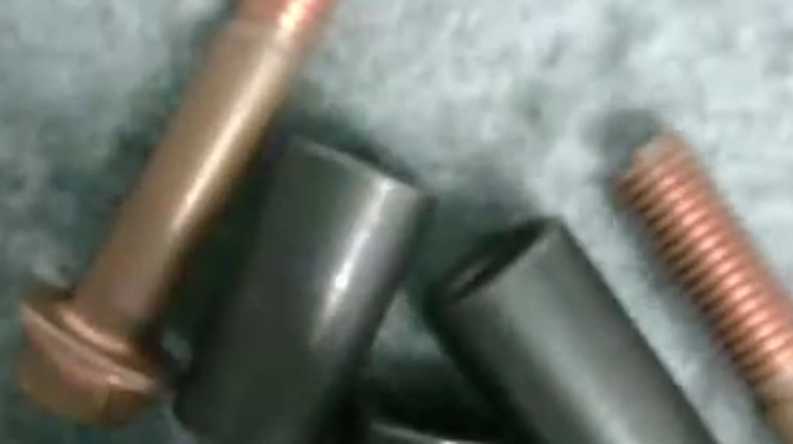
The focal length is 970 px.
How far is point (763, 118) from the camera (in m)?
0.111
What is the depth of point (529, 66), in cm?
11.1
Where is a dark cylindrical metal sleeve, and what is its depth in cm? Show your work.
Location: (527, 317)
Opposite edges: (519, 436), (648, 344)
Size in the image = √((648 - 519)² + (436 - 344)²) = 158 px
Actual size ≈ 1.7 cm
Depth = focal length · actual size / size in the image = 970 · 1.7 / 158 = 10.4 cm
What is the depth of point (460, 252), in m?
0.118
